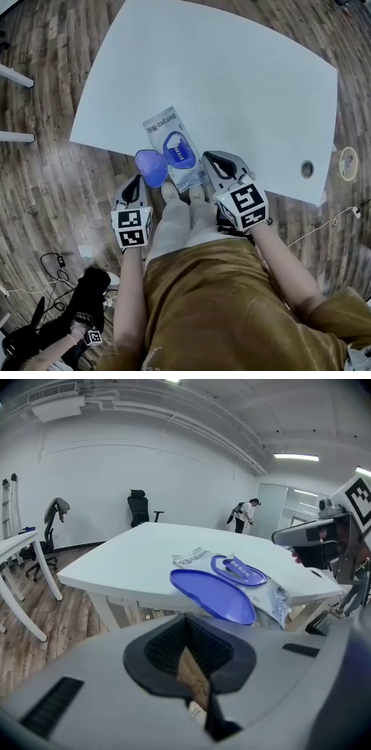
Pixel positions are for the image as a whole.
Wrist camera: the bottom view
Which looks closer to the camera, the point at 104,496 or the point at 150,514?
the point at 104,496

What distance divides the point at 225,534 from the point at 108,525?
2.444 meters

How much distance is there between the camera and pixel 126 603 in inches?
7.69

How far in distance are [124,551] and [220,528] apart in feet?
12.734

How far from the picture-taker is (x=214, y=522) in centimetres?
340.1

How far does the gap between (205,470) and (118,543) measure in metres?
3.328

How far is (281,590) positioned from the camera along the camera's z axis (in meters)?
0.159

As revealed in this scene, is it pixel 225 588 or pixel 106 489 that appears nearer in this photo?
pixel 225 588

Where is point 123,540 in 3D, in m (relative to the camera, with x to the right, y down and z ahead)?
(-0.204, -0.080, 0.327)

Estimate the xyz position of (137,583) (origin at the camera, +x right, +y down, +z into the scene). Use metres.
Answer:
(-0.079, 0.031, 0.170)

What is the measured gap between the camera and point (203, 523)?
3222 millimetres

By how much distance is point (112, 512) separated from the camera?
1.909m

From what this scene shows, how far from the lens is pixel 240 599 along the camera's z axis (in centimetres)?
13.1

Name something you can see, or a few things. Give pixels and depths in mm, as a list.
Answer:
- lid (211,594): 136 mm

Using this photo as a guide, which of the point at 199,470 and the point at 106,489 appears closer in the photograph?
the point at 106,489

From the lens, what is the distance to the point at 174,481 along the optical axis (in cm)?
221.8

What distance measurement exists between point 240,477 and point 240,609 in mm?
4578

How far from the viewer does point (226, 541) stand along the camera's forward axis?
0.467 m
